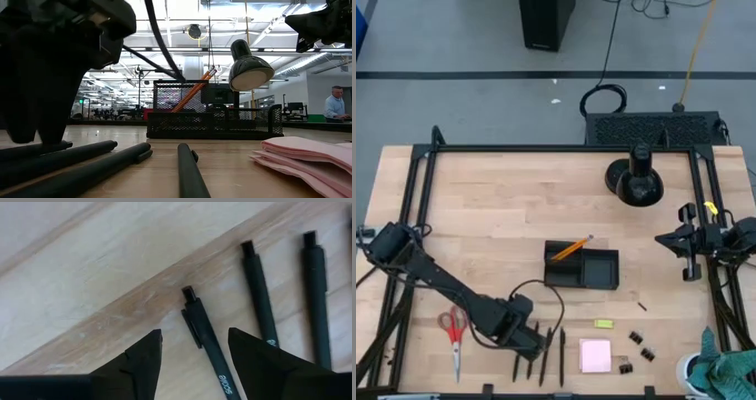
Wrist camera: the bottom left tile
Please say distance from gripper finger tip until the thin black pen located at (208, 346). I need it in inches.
0.6
